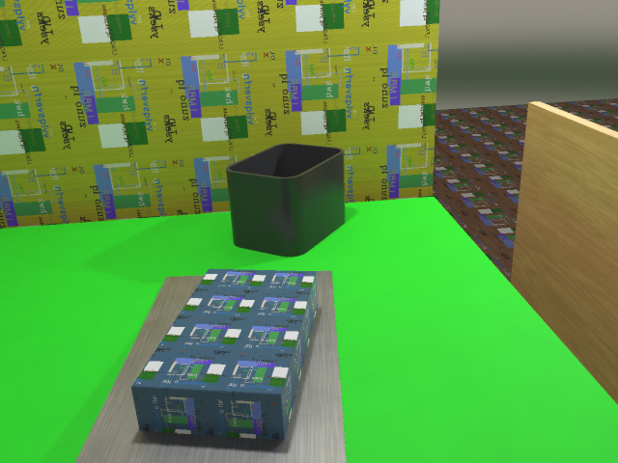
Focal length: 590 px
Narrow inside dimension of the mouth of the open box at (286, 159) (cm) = 11.8 centimetres
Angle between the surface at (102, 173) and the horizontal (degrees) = 90°
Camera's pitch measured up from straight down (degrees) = 67°
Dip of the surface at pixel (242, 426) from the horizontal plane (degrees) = 90°
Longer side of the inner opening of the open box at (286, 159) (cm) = 16.6 centimetres
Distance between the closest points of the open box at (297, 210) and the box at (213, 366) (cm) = 14.6 centimetres
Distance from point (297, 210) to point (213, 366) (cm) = 34.7 centimetres
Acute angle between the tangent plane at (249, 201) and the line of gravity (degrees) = 0°
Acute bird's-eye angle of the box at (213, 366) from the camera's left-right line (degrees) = 82°
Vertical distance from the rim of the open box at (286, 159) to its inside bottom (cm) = 11.6 centimetres
